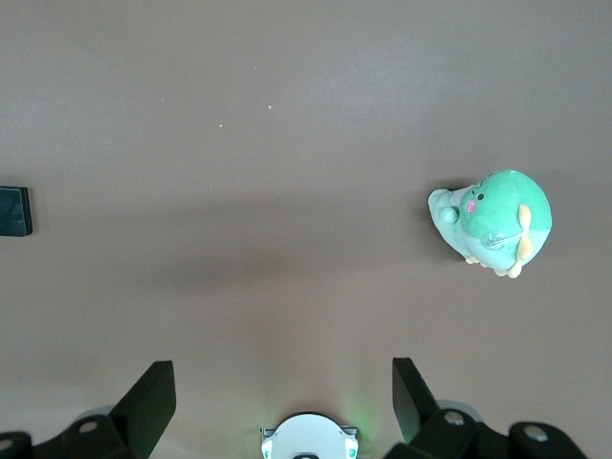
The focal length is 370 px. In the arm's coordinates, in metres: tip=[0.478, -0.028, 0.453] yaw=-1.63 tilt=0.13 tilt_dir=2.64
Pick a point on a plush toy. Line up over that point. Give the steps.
Plush toy: at (495, 220)
Where the gripper would land: (314, 202)
Gap right in the image ≈ 0.218 m
Gap up in the image ≈ 0.005 m, ignoring height (the point only appears below the landing spot because of the viewpoint)
Image right, in the arm's axes = (cos(yaw), sin(yaw)) = (cos(-1.63), sin(-1.63)) = (-0.059, -0.998)
Image up, in the arm's axes = (-sin(yaw), cos(yaw)) = (0.998, -0.059)
Move = gap right × image right + gap up × image up = 0.218 × (-0.059, -0.998) + 0.005 × (0.998, -0.059) = (-0.008, -0.218) m
New position = tip + move = (0.478, -0.028) + (-0.008, -0.218) = (0.470, -0.246) m
Length of the move = √((-0.008)² + (-0.218)²) = 0.218 m
Lined up to begin with (within 0.02 m)? 0.218 ≥ 0.02, so no
